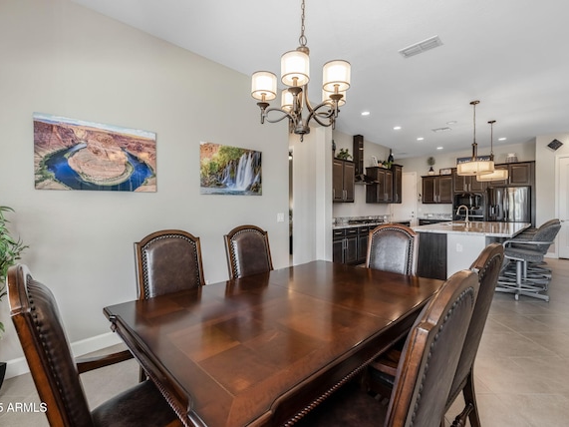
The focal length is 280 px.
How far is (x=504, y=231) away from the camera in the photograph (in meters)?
3.95

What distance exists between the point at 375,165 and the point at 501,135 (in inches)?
112

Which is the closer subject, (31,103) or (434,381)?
(434,381)

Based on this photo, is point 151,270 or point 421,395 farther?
point 151,270

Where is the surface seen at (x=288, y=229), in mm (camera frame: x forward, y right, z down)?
(4067, 64, 239)

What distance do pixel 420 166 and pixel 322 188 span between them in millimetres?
5397

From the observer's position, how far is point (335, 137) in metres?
6.16

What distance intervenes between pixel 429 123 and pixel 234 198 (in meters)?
4.33

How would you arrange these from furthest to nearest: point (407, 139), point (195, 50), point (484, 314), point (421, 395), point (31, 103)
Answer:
1. point (407, 139)
2. point (195, 50)
3. point (31, 103)
4. point (484, 314)
5. point (421, 395)

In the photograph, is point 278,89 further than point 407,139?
No

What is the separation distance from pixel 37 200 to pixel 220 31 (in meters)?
2.13

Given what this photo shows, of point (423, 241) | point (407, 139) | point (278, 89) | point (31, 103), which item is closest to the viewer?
point (31, 103)

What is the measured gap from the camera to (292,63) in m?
1.64

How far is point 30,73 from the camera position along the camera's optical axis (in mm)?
2192

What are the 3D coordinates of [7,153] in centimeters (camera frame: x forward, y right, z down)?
(210, -200, -44)

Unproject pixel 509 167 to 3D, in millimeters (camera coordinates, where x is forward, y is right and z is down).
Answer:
(6856, 5661, -1162)

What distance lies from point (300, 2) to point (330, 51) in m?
0.79

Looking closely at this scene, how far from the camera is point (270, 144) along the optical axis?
384 centimetres

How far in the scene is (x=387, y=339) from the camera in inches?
46.1

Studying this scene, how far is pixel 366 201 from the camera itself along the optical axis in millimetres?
7164

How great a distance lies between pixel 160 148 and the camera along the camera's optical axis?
2.85 m

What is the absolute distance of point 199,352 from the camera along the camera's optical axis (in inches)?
40.0

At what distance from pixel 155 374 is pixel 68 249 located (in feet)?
6.51
